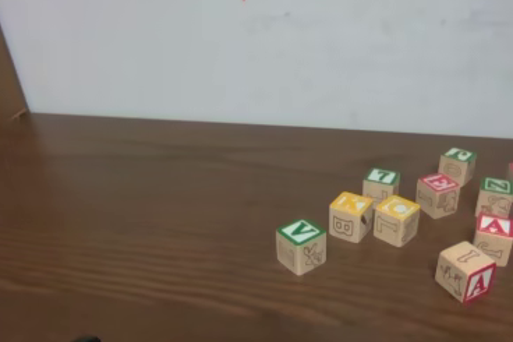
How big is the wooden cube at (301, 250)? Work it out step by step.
Actual size ≈ 4.4 cm
Endpoints: (301, 219), (301, 274)
Apparent size = 274 - 219 = 55 px
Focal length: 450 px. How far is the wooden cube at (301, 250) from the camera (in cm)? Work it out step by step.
Depth = focal length * actual size / apparent size = 450 * 4.4 / 55 = 36.0 cm
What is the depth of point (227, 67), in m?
0.60
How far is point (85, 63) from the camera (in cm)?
62.8
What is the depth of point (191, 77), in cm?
61.6
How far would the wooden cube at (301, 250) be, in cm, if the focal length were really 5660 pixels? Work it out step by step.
Depth = focal length * actual size / apparent size = 5660 * 4.4 / 55 = 452.8 cm
